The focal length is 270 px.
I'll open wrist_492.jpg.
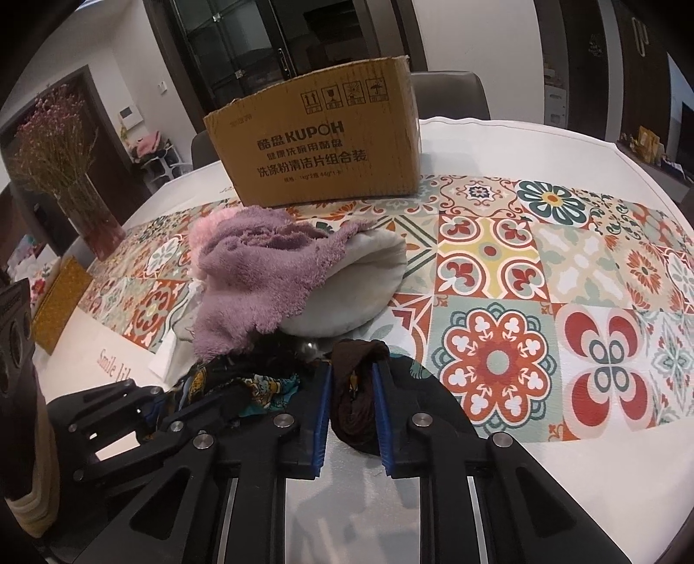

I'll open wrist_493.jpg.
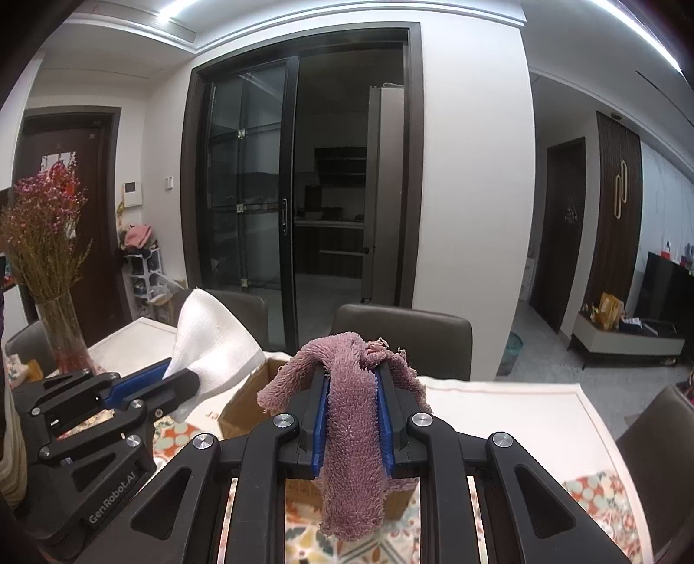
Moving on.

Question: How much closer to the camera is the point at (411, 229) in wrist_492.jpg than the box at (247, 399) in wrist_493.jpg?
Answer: 3.3 in

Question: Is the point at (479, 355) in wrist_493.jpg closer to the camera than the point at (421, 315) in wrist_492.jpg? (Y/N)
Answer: N

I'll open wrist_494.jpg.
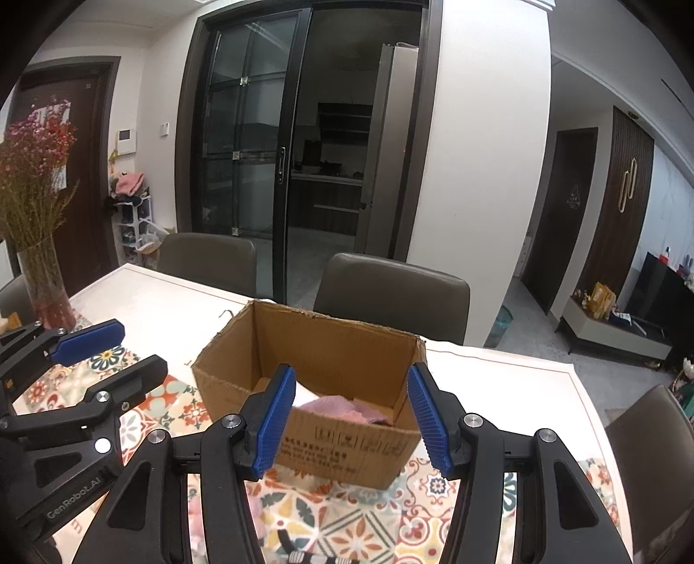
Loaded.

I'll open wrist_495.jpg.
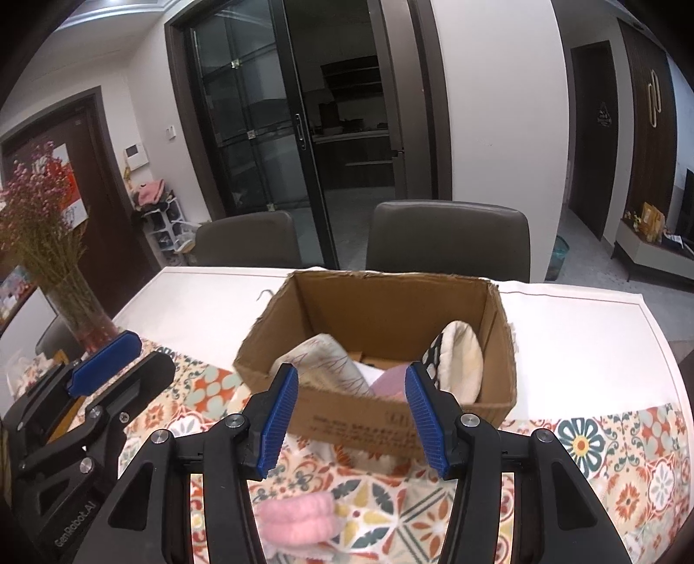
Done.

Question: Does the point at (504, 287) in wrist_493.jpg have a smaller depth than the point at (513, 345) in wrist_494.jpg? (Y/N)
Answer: Y

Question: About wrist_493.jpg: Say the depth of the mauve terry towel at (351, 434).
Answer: ~3.5 in

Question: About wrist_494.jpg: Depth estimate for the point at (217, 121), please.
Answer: ~50.1 in

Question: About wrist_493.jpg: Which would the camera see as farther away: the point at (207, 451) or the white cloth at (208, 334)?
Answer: the white cloth at (208, 334)

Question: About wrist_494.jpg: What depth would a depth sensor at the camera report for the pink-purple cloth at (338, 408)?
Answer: ~12.6 in

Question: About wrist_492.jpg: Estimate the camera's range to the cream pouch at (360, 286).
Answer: ~6.7 in

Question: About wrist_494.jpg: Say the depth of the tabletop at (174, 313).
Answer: ~20.9 in

